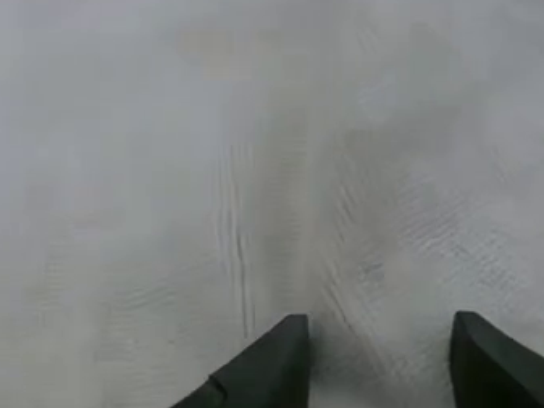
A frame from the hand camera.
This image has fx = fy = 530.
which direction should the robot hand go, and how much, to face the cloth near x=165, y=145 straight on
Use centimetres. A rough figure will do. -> 6 cm left; 3 cm up
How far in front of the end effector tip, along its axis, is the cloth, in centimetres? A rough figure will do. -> 5 cm
